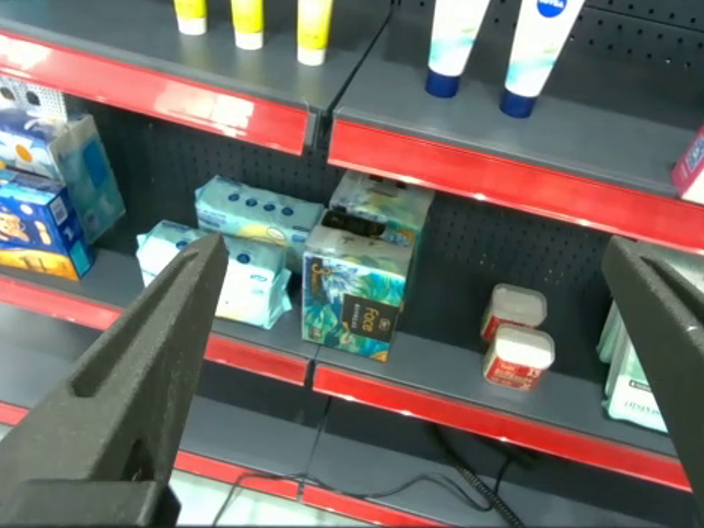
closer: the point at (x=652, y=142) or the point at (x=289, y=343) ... point at (x=652, y=142)
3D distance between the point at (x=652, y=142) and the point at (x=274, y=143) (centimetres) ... 36.8
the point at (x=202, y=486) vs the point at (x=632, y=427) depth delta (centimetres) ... 34.0
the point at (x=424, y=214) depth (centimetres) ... 69.7
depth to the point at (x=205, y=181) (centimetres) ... 91.7
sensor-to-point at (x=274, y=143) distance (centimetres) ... 45.6
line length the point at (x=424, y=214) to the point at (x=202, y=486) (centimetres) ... 75.7
